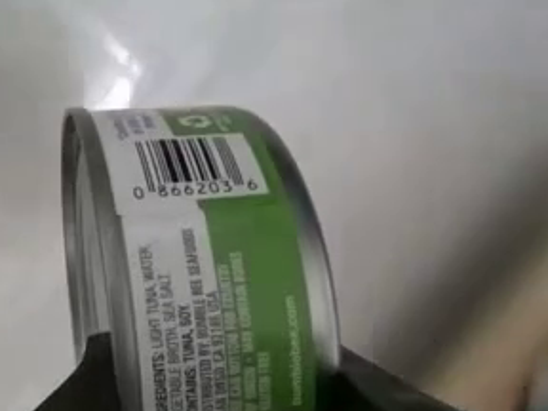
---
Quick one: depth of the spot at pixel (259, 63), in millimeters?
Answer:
243
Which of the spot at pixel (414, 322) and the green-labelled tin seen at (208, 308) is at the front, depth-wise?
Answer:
green-labelled tin seen at (208, 308)
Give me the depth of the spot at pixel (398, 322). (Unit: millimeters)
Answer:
313
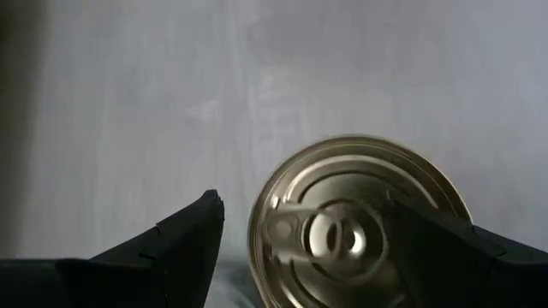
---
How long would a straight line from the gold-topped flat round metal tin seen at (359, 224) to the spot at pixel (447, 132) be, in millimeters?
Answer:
82
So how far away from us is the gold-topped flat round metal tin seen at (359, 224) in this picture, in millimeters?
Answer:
110
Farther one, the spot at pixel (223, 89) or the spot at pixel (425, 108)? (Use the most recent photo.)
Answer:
spot at pixel (223, 89)
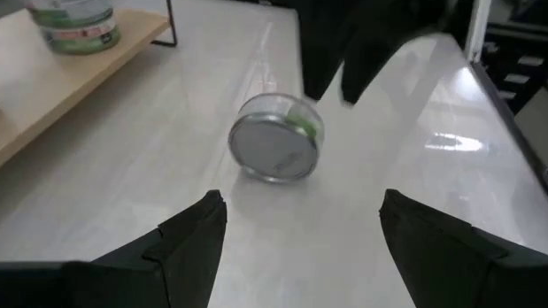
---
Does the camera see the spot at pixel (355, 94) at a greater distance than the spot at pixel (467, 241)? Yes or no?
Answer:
Yes.
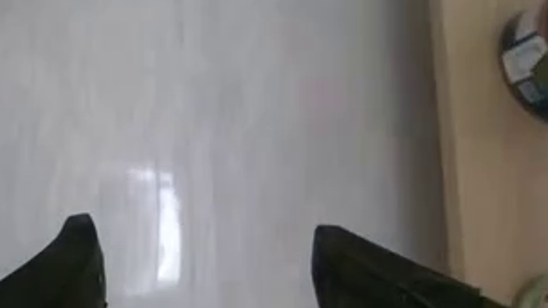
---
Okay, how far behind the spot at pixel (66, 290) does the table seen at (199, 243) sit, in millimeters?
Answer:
262
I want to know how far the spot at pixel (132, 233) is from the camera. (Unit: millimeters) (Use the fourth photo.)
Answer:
321
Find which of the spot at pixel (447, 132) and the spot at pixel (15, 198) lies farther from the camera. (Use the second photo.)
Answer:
spot at pixel (15, 198)
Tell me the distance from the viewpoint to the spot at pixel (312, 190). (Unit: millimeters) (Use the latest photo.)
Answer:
373
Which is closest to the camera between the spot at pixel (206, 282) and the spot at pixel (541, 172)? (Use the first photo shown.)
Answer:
spot at pixel (206, 282)
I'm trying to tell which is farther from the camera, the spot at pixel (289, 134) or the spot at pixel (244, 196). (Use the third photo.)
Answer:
spot at pixel (244, 196)
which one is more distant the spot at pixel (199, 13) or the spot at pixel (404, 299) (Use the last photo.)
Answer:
spot at pixel (199, 13)
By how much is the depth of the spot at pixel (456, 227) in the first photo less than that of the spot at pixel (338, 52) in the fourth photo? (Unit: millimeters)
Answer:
89
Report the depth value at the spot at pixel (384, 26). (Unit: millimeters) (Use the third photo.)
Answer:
197
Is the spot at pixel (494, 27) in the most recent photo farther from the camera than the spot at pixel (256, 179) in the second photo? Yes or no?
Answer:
Yes.
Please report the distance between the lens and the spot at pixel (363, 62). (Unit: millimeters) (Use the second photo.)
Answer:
167
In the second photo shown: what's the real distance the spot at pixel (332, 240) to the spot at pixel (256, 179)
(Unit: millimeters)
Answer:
71
